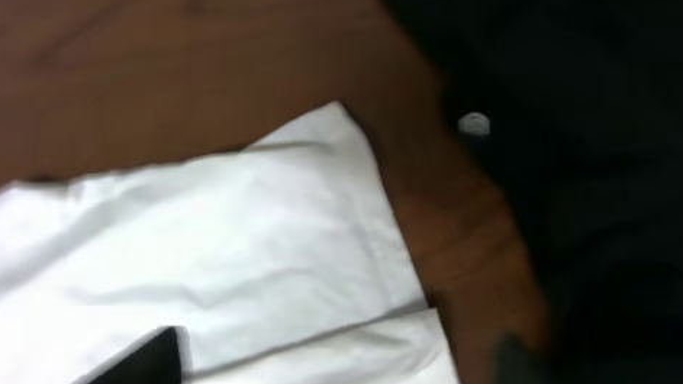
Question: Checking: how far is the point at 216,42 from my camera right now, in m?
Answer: ~0.360 m

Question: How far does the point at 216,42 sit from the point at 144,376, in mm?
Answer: ~327 mm

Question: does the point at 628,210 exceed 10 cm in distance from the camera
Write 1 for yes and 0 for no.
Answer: 1

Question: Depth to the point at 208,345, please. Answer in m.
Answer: ~0.295 m

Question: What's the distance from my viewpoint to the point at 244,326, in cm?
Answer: ~29.7 cm

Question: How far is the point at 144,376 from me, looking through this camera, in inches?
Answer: ~2.9 in

